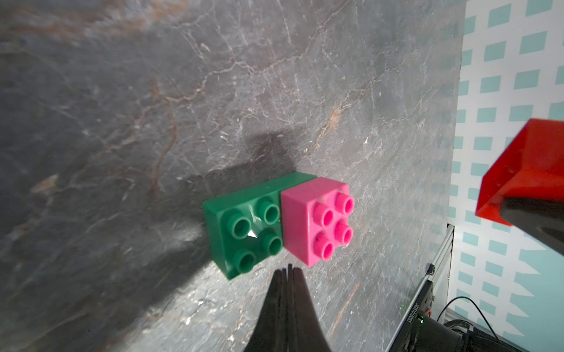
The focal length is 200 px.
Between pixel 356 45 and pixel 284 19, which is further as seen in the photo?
pixel 356 45

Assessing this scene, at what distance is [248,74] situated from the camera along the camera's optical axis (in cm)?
10.3

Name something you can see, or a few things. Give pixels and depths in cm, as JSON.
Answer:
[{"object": "long green brick", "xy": [243, 226], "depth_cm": 8.7}, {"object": "short pink brick", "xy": [320, 219], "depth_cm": 8.7}]

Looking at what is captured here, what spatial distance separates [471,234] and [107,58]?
740 mm

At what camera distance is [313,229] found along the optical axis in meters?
0.090

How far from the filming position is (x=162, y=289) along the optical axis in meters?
0.088

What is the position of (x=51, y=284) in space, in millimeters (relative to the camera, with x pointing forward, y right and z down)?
(66, -78, 35)

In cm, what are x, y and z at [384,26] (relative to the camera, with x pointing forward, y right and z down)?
(18.5, 9.3, -12.8)

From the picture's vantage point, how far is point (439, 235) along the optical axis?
444 millimetres

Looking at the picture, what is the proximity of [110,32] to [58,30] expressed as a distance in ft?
0.043

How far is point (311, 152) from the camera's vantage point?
14.1 centimetres

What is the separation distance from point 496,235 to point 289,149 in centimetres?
64.8

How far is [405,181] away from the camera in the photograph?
0.883 feet

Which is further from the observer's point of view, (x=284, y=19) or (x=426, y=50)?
(x=426, y=50)

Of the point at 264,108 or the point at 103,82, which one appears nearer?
the point at 103,82

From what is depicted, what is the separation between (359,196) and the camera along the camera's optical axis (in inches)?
7.59

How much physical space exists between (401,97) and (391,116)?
3.3cm

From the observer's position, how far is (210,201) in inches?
3.77
